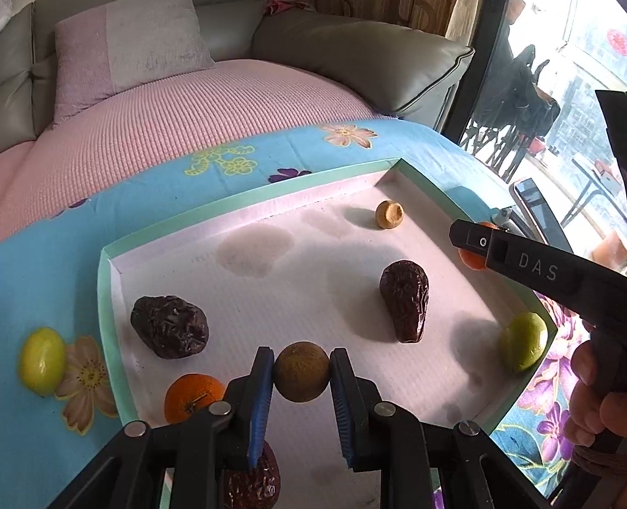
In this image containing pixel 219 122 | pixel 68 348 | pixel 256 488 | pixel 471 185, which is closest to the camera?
pixel 256 488

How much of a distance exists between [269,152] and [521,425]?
14.25 inches

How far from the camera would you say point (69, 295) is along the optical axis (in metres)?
0.17

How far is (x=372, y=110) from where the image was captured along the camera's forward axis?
0.48m

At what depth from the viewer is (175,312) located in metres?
0.14

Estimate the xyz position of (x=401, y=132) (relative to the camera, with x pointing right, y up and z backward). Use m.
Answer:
(0.137, 0.192, -0.396)

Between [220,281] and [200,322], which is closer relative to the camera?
[200,322]

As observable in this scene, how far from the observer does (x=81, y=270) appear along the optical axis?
18.3cm

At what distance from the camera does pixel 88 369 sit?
0.450 feet

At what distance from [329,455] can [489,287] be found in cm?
19.6

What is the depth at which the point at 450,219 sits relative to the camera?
0.824 feet

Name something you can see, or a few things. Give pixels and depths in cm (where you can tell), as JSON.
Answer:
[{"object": "yellow-green oval fruit", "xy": [42, 360]}, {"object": "blue floral cloth", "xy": [9, 279]}, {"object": "round brownish-green fruit", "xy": [302, 371], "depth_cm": 10.6}]

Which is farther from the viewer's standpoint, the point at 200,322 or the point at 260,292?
the point at 260,292

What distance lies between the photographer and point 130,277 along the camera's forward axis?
182 millimetres

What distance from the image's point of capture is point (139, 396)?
0.422 ft

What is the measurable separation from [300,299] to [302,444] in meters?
0.10

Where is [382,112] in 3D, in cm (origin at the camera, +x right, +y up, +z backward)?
(13.4, 27.3, -47.9)

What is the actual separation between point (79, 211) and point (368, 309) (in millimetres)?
304
